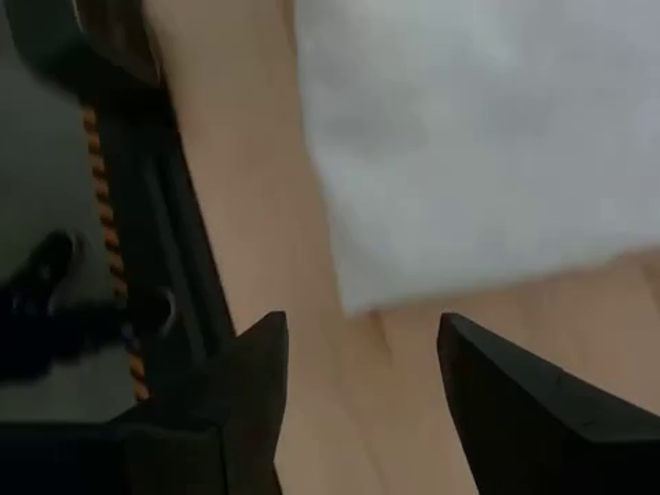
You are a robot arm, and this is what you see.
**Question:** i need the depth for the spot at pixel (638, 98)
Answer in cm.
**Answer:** 16.2 cm

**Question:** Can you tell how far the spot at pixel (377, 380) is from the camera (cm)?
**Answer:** 17.0 cm

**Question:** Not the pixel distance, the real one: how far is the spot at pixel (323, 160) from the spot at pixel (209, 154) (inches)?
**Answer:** 1.9 in

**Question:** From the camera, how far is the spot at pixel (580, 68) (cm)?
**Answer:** 16.6 cm

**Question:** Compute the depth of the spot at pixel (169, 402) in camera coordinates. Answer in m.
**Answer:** 0.061 m

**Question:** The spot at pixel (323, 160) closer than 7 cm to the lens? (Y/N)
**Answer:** N

